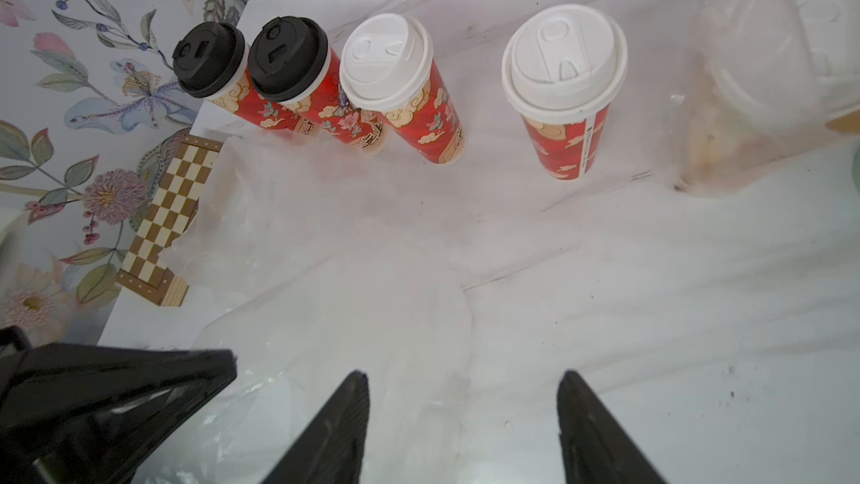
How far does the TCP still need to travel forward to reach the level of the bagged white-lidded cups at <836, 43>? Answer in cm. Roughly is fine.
15cm
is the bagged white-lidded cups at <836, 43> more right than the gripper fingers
yes
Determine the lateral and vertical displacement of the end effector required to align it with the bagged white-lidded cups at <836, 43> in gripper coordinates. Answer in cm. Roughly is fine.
21cm right, 7cm up
